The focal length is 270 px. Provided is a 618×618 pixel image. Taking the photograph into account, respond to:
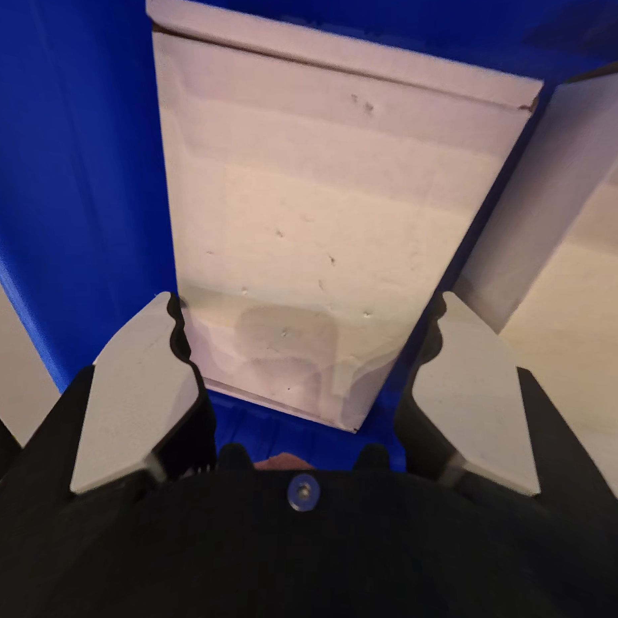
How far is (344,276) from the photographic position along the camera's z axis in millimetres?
93

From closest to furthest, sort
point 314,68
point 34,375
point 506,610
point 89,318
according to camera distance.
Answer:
point 506,610
point 314,68
point 89,318
point 34,375

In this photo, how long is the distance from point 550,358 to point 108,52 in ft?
0.580

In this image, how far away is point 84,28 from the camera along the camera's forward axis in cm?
6.9

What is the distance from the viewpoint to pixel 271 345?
115 mm

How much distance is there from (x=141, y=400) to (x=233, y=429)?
0.103 meters

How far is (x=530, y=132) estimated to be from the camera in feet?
0.309

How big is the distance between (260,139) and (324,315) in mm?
61

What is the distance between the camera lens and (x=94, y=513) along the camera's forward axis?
0.163 feet

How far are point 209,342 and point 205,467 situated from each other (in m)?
0.062

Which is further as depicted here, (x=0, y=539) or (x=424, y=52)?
(x=424, y=52)

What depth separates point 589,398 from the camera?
10.8cm

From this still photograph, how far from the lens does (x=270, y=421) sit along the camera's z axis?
0.167m

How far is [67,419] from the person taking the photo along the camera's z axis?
0.213ft

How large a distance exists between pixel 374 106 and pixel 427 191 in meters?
0.026

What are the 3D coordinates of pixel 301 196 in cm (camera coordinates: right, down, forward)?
(-0.2, -3.3, 7.8)

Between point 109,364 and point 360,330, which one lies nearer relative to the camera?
point 109,364

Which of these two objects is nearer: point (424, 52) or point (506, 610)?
point (506, 610)

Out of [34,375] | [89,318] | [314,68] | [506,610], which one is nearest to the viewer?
[506,610]

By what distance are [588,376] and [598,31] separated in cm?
11.0

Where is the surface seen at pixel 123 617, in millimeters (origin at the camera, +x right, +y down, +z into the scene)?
(-25, 42, 37)

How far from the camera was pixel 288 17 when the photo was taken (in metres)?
0.088

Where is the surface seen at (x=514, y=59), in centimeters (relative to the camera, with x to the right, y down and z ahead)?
(7.4, -8.9, 9.6)
